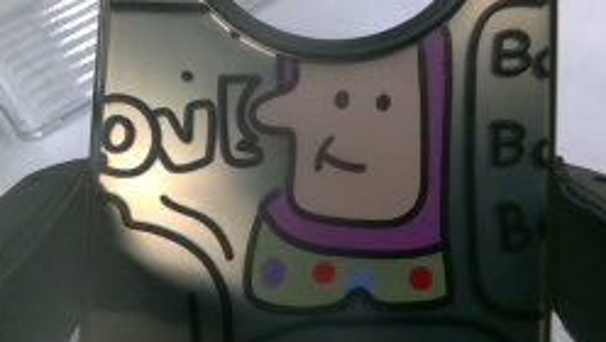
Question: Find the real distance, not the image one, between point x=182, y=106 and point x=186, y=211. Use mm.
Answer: 16 mm

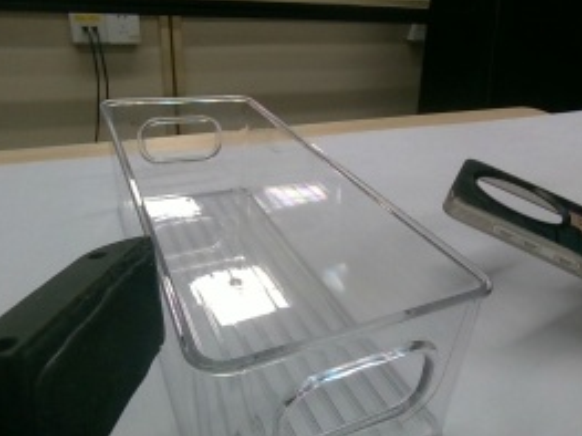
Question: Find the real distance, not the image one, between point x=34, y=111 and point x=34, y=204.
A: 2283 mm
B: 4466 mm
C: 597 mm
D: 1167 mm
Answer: D

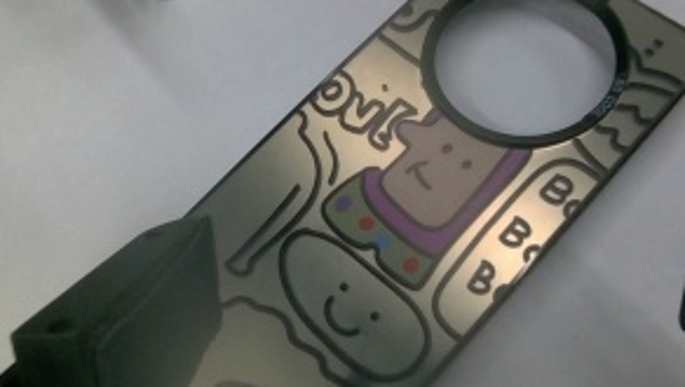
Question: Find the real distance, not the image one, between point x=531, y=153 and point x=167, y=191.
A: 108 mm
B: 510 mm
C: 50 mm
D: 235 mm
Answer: A

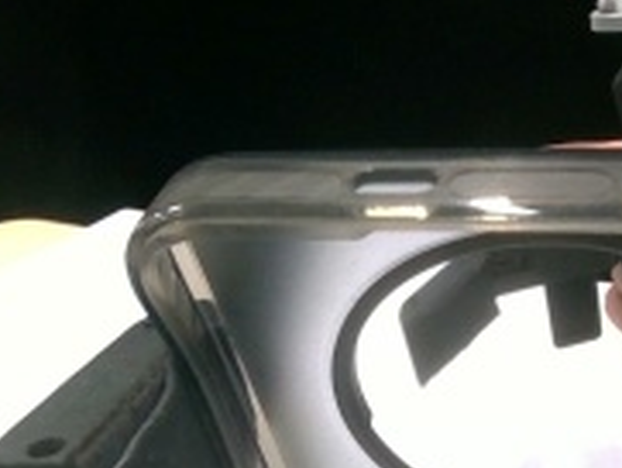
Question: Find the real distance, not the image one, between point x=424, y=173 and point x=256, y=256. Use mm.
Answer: 17 mm

